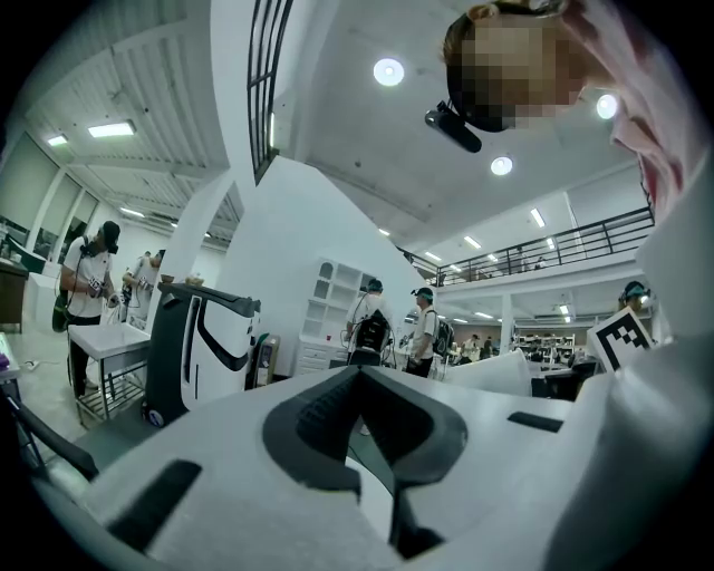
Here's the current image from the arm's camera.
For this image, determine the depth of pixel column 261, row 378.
142.8 cm
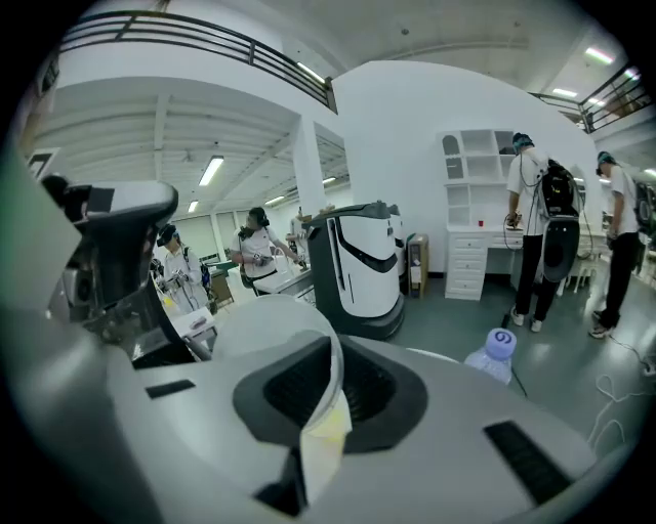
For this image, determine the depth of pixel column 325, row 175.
402.5 cm
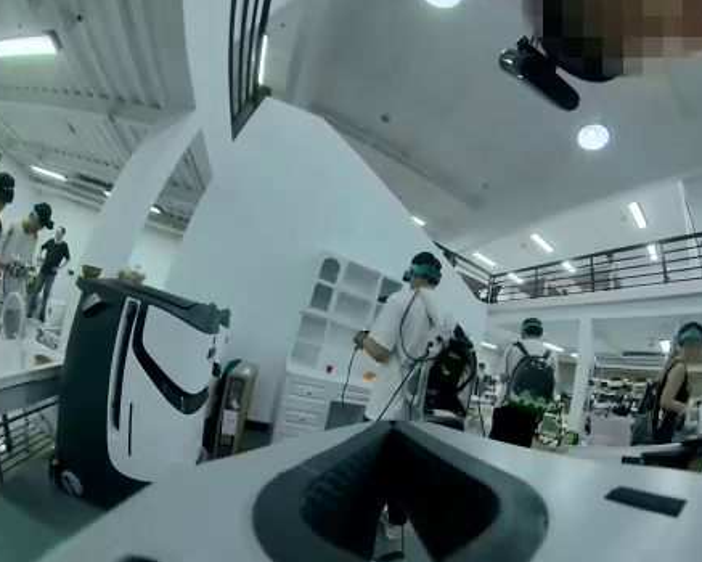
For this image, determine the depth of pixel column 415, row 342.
103.8 cm
